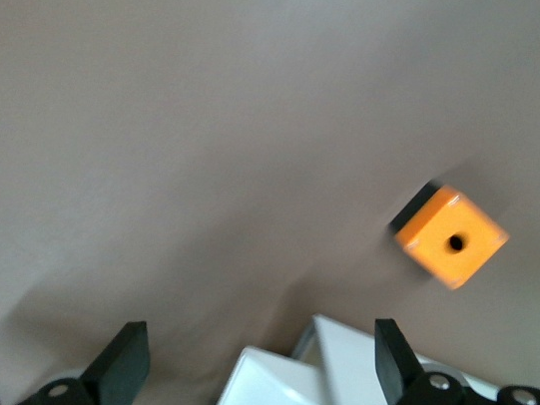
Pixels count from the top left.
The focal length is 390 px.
Query: The orange box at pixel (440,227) — left of the gripper or not? Return a boolean.
Result: False
Query: By how much should the gripper move forward to bring its tips level with the orange box? (in inches) Tell me briefly.
Result: Approximately 8.7 inches.
